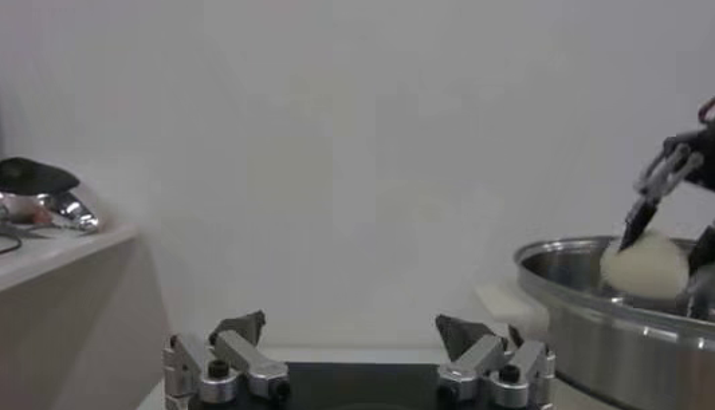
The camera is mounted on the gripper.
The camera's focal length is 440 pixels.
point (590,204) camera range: 67 cm
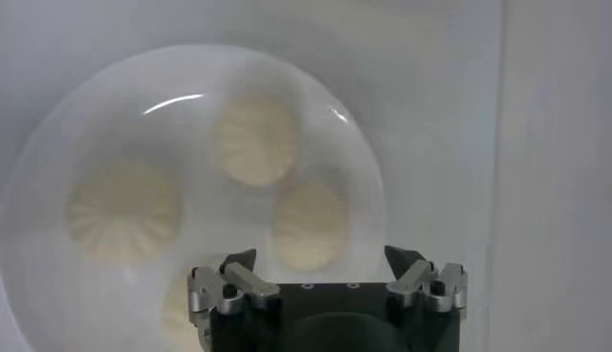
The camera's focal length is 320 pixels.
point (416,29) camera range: 37 cm
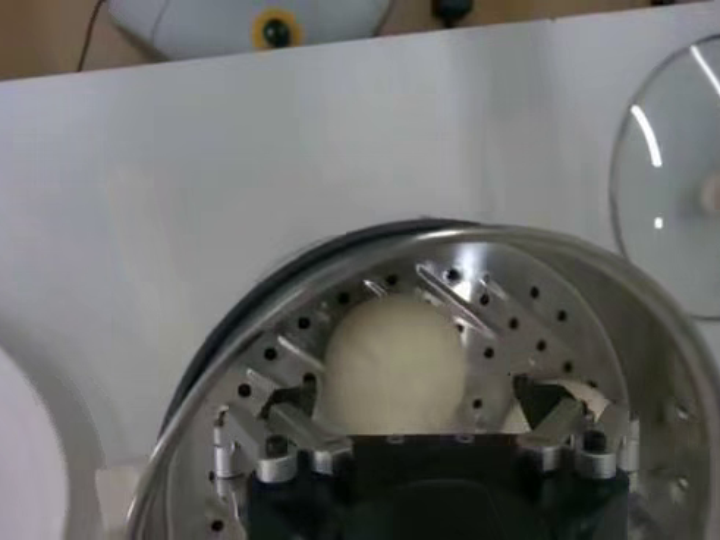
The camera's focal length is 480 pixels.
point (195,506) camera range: 24 cm
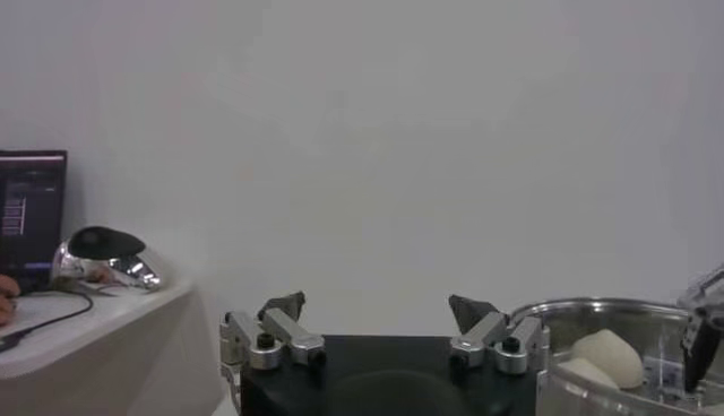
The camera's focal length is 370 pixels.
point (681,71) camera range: 61 cm
